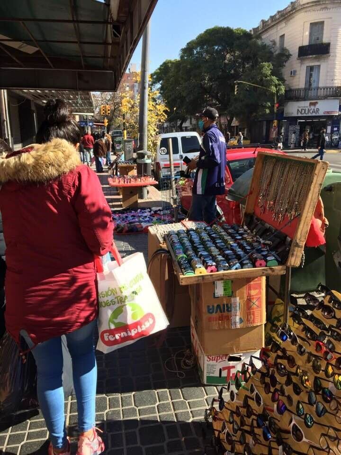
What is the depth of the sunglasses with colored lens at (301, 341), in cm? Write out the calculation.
Edges: (291, 336), (309, 345)
Real size ≈ 10.8 cm
Apparent size = √((309 - 291)² + (345 - 336)²) = 20 px
Focal length ≈ 360 px
Depth = focal length · real size / apparent size = 360 · 10.8 / 20 = 194.4 cm
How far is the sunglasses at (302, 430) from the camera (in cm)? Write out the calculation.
Edges: (291, 421), (315, 444)
Real size ≈ 15.0 cm
Apparent size = √((315 - 291)² + (444 - 421)²) = 33 px
Depth = focal length · real size / apparent size = 360 · 15.0 / 33 = 163.6 cm
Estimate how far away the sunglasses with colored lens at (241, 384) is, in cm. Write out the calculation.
Edges: (237, 377), (237, 391)
Real size ≈ 8.0 cm
Apparent size = 391 - 377 = 14 px
Depth = focal length · real size / apparent size = 360 · 8.0 / 14 = 205.7 cm
